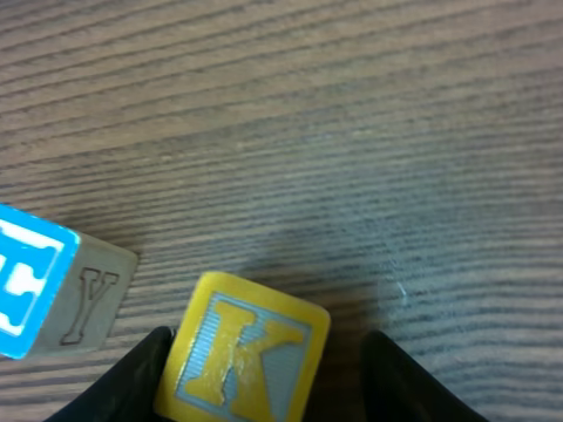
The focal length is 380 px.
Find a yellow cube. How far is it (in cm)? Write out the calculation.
Location: (245, 352)
Opposite edges: (176, 339), (311, 383)
Size in the image = √((311 − 176)² + (383 − 339)²) = 142 px
Real size ≈ 2.8 cm
Distance from the camera = focal length × real size ÷ size in the image = 380 × 2.8 ÷ 142 = 7.5 cm
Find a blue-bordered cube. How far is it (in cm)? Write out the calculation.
Location: (27, 294)
Opposite edges: (3, 353), (56, 224)
Size in the image = √((56 − 3)² + (353 − 224)²) = 139 px
Real size ≈ 3.0 cm
Distance from the camera = focal length × real size ÷ size in the image = 380 × 3.0 ÷ 139 = 8.2 cm
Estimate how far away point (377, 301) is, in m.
0.106
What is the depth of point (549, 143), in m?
0.113
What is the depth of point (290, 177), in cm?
12.0
